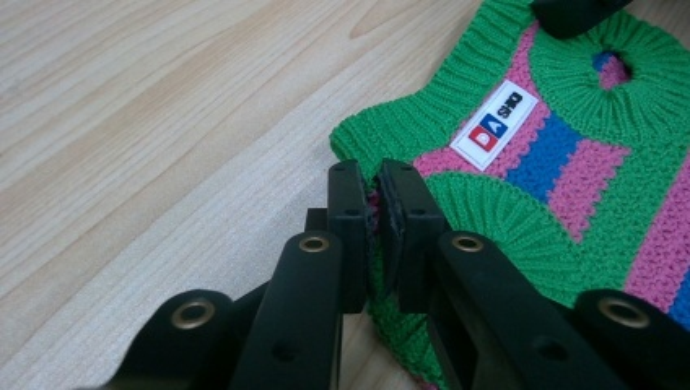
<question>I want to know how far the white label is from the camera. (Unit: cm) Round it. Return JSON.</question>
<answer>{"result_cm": 11}</answer>
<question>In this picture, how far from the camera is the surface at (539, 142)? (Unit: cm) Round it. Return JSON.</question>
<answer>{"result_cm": 11}</answer>
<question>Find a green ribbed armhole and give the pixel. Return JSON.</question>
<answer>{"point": [489, 215]}</answer>
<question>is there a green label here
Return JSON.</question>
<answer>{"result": false}</answer>
